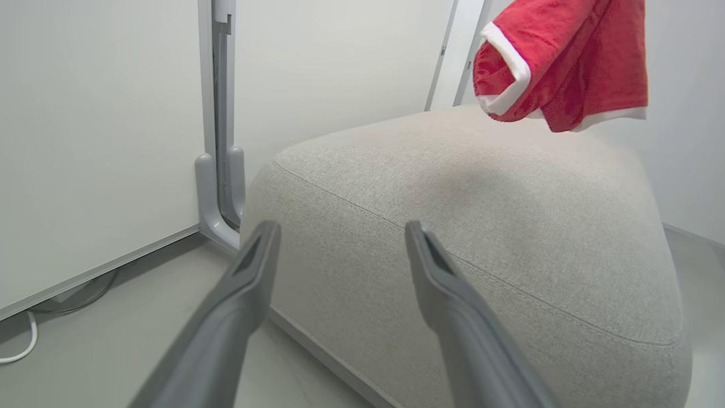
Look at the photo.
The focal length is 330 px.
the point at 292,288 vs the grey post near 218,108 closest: The point at 292,288
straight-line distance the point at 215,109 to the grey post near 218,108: 0.7 cm
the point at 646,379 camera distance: 26.5 cm
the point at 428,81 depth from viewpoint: 143.9 cm
